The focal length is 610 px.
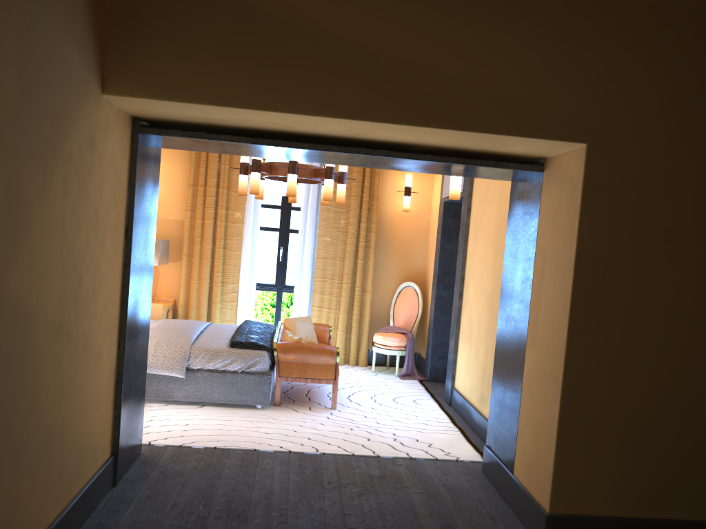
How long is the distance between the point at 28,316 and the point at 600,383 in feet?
9.16

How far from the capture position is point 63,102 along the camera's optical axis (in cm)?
254

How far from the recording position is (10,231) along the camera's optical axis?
7.11 feet

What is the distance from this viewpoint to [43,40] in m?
2.31

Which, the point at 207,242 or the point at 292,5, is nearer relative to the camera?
the point at 292,5

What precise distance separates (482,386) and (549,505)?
79.7 inches

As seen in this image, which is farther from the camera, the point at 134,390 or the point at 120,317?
the point at 134,390

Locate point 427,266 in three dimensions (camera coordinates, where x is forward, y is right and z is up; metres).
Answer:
(8.00, 0.98, 0.15)

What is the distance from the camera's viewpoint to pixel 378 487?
4001mm

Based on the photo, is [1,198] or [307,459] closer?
[1,198]

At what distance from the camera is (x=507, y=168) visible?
3756mm

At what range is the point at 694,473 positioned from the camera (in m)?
3.39

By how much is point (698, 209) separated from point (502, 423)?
5.97 ft

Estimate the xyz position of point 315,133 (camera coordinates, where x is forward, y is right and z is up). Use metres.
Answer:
(3.60, -0.22, 0.85)

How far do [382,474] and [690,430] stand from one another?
76.3 inches

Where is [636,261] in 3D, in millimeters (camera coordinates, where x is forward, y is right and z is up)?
(3285, 1521, 86)

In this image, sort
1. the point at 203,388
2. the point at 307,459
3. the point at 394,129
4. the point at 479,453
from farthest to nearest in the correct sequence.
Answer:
the point at 203,388
the point at 479,453
the point at 307,459
the point at 394,129

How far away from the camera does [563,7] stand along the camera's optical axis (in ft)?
10.4

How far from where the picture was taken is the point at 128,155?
3.52 meters

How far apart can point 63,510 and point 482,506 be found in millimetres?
2402

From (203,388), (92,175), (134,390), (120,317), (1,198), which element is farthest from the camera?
(203,388)

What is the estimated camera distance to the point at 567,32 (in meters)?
3.18

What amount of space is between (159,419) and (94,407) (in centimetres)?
181
